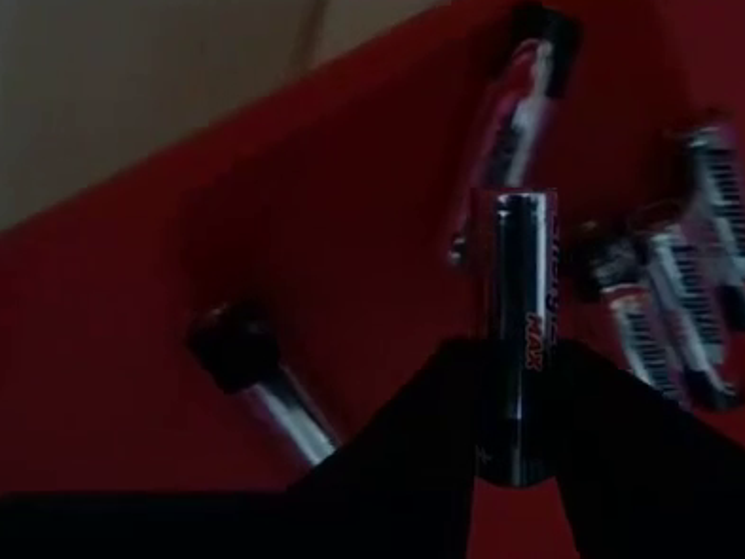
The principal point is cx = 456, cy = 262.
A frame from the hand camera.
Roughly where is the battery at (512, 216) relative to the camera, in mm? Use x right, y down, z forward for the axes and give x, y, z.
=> 9, -7, 92
